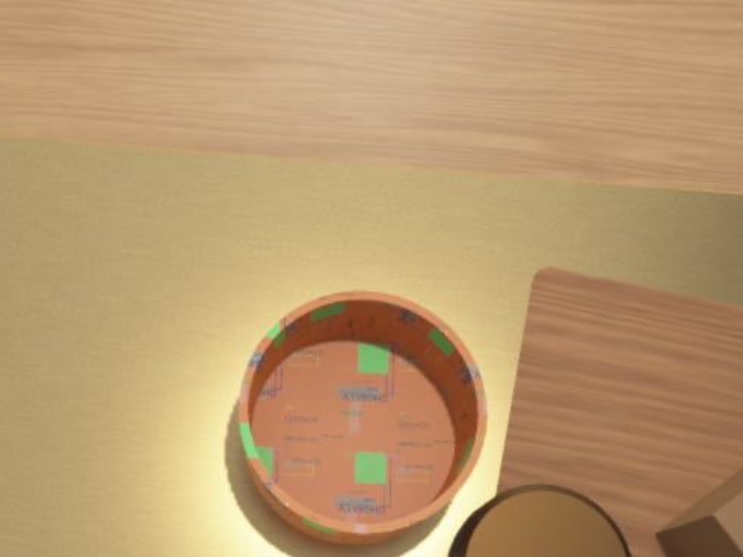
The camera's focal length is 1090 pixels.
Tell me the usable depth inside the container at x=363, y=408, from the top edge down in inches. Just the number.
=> 2.2
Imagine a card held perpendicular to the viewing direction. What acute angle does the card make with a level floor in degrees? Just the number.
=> 21
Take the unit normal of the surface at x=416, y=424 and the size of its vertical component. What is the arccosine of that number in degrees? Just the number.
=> 0
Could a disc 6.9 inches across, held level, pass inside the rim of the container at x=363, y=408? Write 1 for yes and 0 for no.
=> 0
